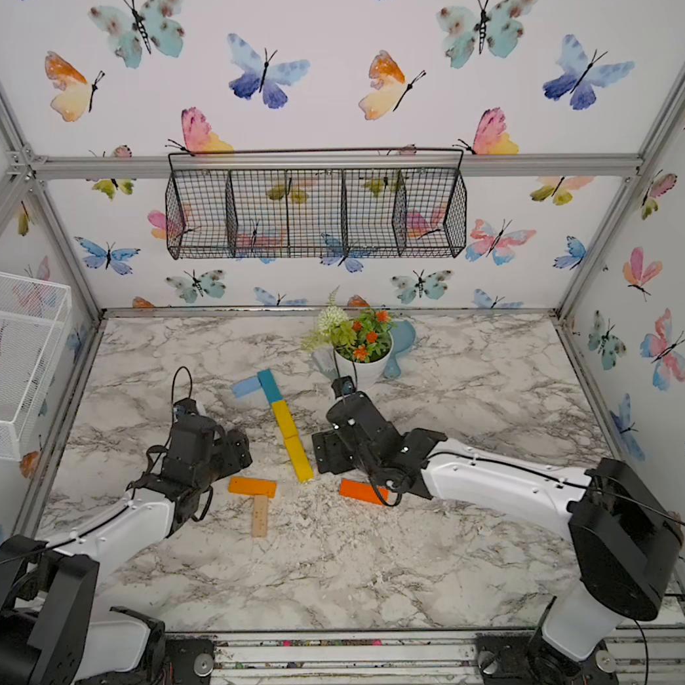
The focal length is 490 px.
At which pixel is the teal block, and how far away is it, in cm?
(266, 377), 111.1 cm
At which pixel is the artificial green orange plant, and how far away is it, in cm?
(362, 337), 98.3 cm
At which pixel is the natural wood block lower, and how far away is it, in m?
(259, 501), 0.916 m
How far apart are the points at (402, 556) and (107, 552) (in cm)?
53.9
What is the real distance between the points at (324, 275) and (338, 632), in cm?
75.5
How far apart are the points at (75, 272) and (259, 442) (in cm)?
59.1
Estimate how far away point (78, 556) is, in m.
0.47
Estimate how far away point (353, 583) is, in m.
0.84
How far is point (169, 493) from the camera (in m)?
0.65
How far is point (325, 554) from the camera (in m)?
0.86
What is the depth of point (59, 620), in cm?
42.5
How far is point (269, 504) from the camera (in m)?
0.92
